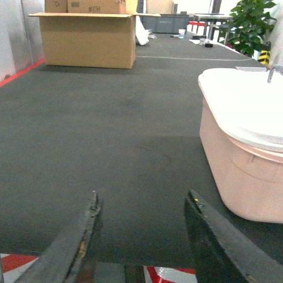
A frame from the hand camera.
What lateral offset do the fingertips have to make up to be aligned with the box at 250,160? Say it as you would aloud.
sixteen centimetres right

How far does the arm still need to advance before the fingertips are even with the box at 250,160? Say it as you would aloud.
seventeen centimetres

